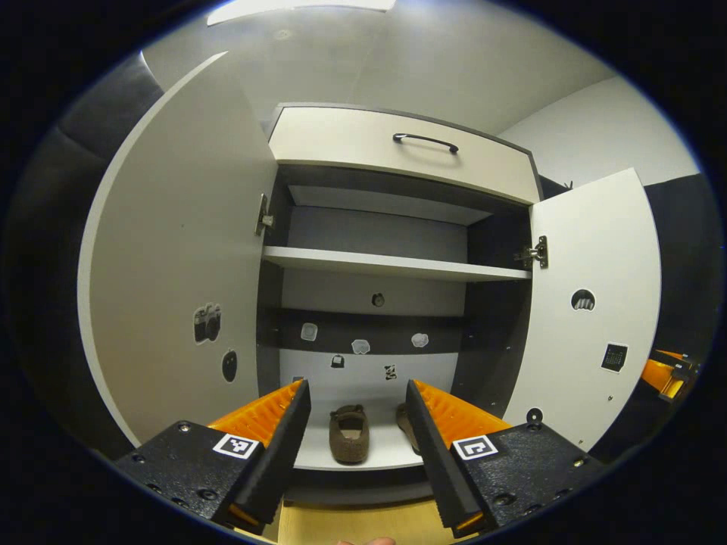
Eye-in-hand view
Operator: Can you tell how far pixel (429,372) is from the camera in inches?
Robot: 22.0 inches
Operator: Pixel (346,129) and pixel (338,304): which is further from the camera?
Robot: pixel (338,304)
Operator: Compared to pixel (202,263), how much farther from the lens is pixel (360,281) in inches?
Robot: 15.8 inches
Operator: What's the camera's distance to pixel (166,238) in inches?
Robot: 4.3 inches
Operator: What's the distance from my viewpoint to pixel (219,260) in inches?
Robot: 7.4 inches
